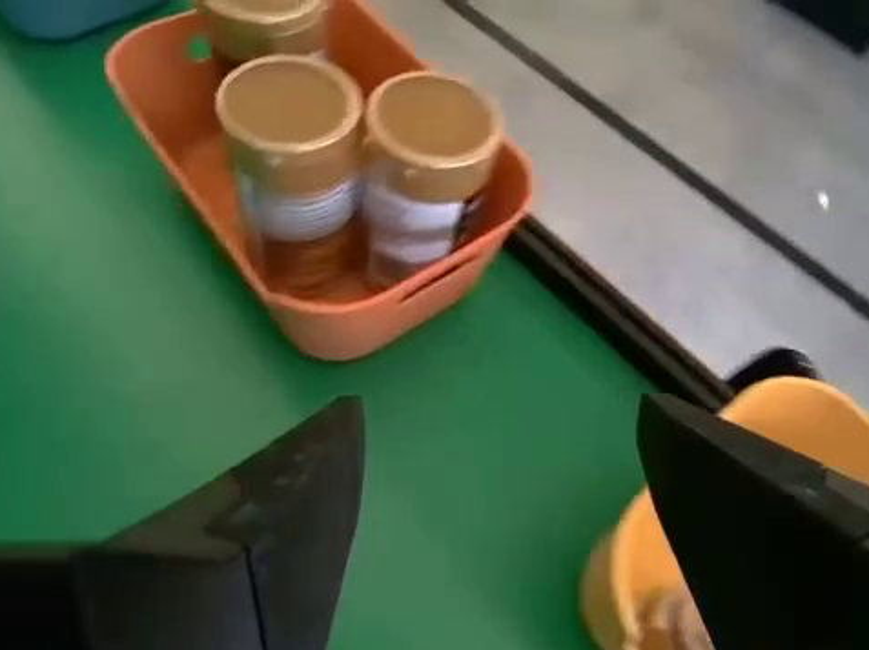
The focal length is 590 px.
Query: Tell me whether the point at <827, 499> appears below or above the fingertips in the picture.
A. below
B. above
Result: A
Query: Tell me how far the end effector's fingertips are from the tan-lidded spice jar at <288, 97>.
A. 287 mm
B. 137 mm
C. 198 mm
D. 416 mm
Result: C
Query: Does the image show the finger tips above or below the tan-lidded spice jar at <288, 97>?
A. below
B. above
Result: A
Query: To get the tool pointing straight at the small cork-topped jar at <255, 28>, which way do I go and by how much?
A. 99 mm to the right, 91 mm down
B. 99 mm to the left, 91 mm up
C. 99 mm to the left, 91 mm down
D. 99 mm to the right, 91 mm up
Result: B
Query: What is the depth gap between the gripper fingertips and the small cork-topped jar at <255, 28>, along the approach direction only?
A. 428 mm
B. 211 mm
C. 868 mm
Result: B
